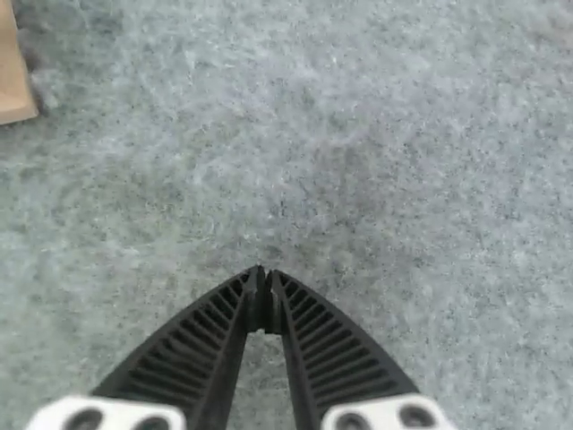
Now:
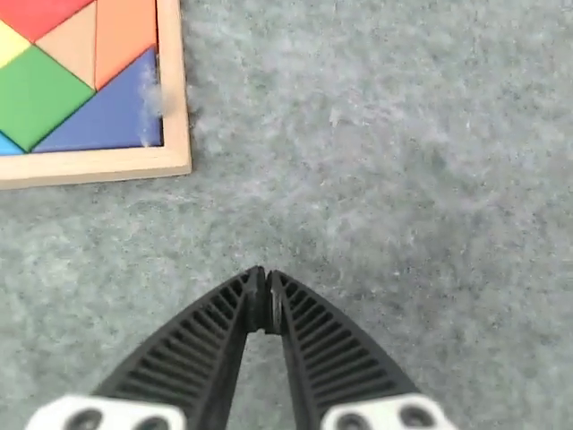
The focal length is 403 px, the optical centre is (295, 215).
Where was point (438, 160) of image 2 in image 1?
[308, 99]
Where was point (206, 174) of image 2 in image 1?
[48, 135]
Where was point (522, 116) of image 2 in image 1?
[389, 48]
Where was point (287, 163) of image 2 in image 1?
[145, 114]
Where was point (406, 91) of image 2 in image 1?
[271, 29]
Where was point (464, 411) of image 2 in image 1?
hidden
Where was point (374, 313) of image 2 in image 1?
[252, 258]
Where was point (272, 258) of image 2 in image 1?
[137, 218]
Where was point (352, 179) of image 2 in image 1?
[217, 125]
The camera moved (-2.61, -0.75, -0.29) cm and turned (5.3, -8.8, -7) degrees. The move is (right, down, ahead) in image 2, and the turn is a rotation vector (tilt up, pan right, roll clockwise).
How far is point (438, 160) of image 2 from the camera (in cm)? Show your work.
Same point in image 1: (308, 99)
Lens distortion: small
Corrected for the turn = (308, 99) rotated by (-5.3, 8.8, 7) degrees = (382, 143)
Parallax in x = 382 − 438 = -56 px
Pixels from centre = 382 − 295 = 87 px
Depth = (focal length × move right − pixels from centre × move ahead) / parallax = (403 × (-2.61) − 87 × (-0.29)) / (-56) = (-1051.83 − (-25.23)) / (-56) = -1026.6 / (-56) = 18.3 cm
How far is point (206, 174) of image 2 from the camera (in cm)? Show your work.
Same point in image 1: (48, 135)
Lens distortion: small
Corrected for the turn = (48, 135) rotated by (-5.3, 8.8, 7) degrees = (137, 154)
Parallax in x = 137 − 206 = -69 px
Pixels from centre = 137 − 295 = -158 px
Depth = (focal length × move right − pixels from centre × move ahead) / parallax = (403 × (-2.61) − (-158) × (-0.29)) / (-69) = (-1051.83 − 45.82) / (-69) = -1097.65 / (-69) = 15.9 cm
